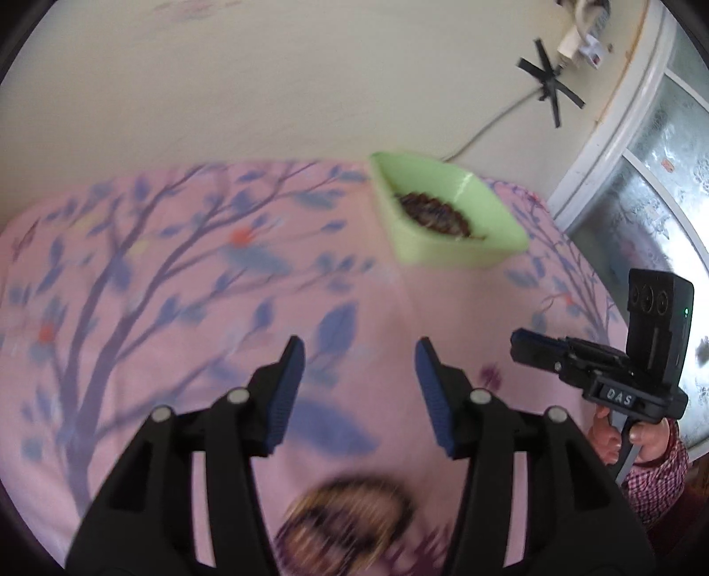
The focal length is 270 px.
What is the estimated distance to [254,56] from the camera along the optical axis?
199 millimetres

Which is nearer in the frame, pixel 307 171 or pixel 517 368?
pixel 517 368

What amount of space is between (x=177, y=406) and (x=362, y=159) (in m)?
0.361

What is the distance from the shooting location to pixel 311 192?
311mm

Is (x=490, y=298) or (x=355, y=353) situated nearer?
(x=355, y=353)

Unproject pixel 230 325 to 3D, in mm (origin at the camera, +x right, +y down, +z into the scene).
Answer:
(-95, 33, 186)

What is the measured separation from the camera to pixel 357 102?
285mm

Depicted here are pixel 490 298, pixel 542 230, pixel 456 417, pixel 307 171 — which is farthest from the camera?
pixel 542 230

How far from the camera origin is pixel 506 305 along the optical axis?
0.272 meters

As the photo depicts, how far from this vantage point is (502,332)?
247 mm

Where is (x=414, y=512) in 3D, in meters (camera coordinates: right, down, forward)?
(0.038, 0.156, 0.131)

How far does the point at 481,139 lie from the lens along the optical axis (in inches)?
14.68

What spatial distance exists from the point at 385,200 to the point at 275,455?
0.764 feet

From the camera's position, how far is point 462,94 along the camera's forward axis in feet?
0.973

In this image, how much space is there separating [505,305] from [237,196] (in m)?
0.323

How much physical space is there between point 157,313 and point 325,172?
0.265 meters

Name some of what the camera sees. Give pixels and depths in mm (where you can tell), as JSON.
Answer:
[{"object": "cream wall", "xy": [266, 89], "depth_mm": 238}, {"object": "blurred brown beaded bracelet", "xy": [350, 510]}, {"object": "frosted window", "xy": [643, 186]}, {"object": "cable", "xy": [486, 127]}, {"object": "pink bedsheet", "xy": [177, 310], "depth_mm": 179}, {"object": "light green box", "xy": [461, 253], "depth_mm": 251}]

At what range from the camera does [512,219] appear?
0.298 metres
